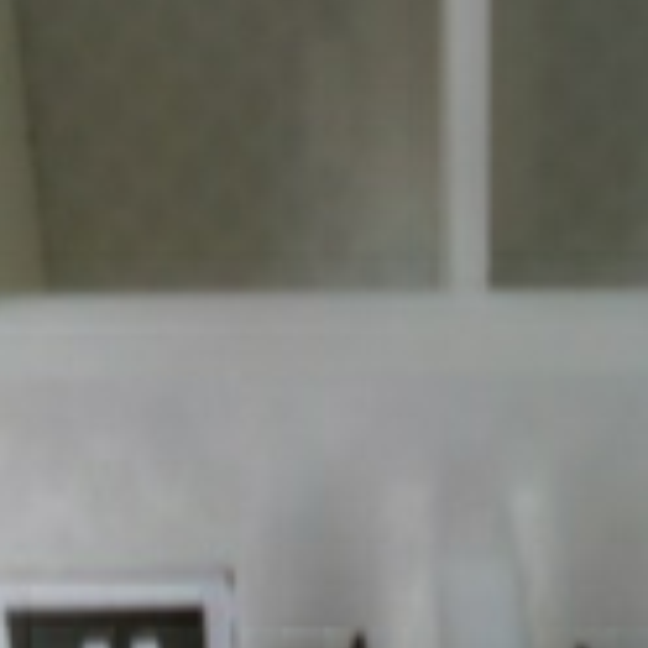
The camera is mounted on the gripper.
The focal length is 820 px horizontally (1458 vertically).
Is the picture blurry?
Yes, the whole picture looks soft and out of focus.
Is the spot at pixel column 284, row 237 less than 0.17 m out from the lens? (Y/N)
Y
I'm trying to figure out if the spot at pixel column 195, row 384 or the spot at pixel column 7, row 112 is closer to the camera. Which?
the spot at pixel column 195, row 384
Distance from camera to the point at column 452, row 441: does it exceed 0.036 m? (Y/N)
Y
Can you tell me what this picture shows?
It is a blurry view of dull grey-brown panels divided by a pale upright bar, with a light grey surface below them and part of a white-framed dark shape in the lower left corner.
